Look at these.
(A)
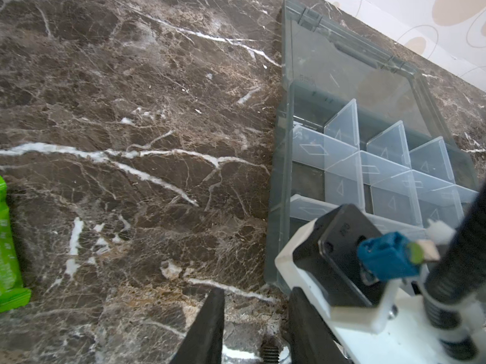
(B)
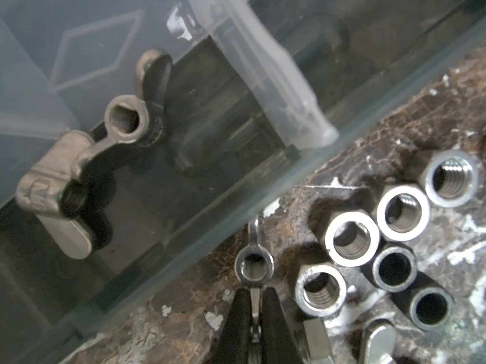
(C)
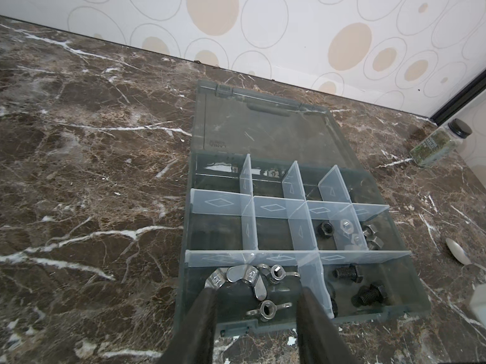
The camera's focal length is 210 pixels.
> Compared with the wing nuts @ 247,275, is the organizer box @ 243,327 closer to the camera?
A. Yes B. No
A
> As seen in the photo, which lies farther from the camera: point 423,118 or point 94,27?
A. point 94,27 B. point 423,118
B
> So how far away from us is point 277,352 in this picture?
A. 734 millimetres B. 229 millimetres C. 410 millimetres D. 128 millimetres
B
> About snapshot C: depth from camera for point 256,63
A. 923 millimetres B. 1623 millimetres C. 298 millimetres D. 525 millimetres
D
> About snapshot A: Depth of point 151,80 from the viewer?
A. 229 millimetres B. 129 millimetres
A
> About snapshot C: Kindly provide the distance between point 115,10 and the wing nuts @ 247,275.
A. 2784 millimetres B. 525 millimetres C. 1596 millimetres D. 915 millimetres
B
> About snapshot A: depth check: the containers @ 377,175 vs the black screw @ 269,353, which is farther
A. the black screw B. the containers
B
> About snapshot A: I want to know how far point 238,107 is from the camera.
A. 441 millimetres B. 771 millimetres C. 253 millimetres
C
